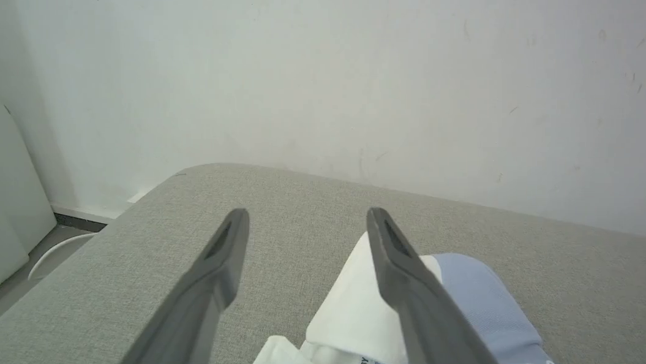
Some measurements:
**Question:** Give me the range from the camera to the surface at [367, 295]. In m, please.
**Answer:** That's 0.203 m.

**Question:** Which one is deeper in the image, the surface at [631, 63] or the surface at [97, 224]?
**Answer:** That would be the surface at [97, 224].

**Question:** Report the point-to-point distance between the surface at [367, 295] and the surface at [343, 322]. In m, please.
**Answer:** About 0.023 m.

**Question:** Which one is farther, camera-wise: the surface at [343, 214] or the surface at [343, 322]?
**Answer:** I think the surface at [343, 214].

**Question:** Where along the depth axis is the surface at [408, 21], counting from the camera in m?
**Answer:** Around 0.463 m.

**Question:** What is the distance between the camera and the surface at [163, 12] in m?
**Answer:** 0.508 m from the camera.

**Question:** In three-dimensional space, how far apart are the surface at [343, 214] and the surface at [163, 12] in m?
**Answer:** I get 0.477 m.

